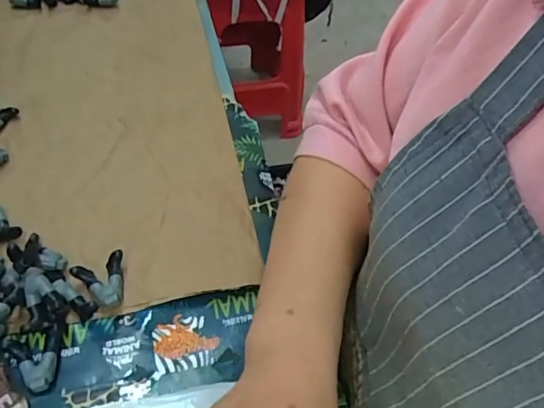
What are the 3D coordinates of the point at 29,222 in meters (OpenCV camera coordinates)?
(-0.199, 0.015, 0.395)

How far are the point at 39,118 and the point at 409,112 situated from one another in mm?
380

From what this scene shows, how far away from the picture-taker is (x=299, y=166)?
35.2 centimetres

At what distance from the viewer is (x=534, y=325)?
0.607 feet

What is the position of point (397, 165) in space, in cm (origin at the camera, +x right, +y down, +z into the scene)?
(6.1, -1.9, 24.3)

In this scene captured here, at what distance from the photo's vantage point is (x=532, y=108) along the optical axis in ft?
0.651

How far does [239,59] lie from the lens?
1777 millimetres

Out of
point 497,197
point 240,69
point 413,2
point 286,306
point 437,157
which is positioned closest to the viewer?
point 497,197

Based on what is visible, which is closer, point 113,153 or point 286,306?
point 286,306

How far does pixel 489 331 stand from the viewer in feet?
0.643

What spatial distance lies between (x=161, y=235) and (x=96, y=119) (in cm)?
16.6

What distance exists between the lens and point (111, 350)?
33.9 cm

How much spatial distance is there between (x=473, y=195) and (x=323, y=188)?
133mm

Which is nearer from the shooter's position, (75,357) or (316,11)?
(75,357)

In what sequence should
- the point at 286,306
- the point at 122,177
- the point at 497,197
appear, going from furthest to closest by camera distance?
the point at 122,177 > the point at 286,306 > the point at 497,197

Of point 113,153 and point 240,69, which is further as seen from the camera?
point 240,69

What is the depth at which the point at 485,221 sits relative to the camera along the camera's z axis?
201mm

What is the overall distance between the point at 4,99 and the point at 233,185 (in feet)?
0.857

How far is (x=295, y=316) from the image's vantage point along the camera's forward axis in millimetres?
277

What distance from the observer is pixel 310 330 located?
27.3cm

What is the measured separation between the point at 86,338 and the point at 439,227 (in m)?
0.256

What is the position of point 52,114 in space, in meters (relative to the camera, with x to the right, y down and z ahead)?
(-0.223, -0.091, 0.490)

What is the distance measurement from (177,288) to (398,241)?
0.189 m
